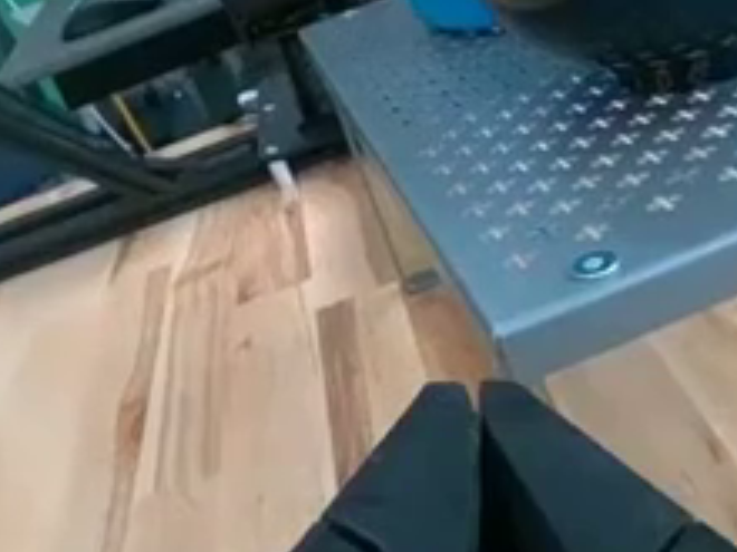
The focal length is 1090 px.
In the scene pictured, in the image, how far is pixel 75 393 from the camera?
22.37 inches

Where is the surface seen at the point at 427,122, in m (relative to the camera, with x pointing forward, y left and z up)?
(0.314, -0.017, 0.045)

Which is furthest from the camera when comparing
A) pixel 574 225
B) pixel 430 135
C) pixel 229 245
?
pixel 229 245

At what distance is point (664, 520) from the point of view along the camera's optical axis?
75mm

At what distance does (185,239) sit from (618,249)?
0.537 m

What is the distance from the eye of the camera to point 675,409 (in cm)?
38.7

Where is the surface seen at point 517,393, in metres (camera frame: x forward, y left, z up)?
(0.103, -0.014, -0.011)

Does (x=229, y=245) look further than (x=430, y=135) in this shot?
Yes

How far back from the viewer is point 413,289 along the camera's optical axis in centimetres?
54.0

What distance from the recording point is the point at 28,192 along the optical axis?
3.070 ft

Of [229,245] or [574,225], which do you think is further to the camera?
[229,245]

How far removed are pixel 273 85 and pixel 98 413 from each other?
33.4 cm

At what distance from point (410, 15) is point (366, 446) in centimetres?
17.2

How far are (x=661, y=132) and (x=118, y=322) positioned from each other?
17.31 inches

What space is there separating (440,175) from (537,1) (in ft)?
0.161

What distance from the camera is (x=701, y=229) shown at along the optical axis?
207 mm

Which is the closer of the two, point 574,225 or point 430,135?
point 574,225

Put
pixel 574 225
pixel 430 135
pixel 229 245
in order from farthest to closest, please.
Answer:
pixel 229 245, pixel 430 135, pixel 574 225

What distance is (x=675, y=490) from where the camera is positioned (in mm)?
352

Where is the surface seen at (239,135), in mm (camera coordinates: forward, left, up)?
(805, 95, 104)

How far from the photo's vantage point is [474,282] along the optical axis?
0.721 feet

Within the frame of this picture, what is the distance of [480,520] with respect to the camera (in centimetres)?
8.6

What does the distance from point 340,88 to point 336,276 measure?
0.217 meters
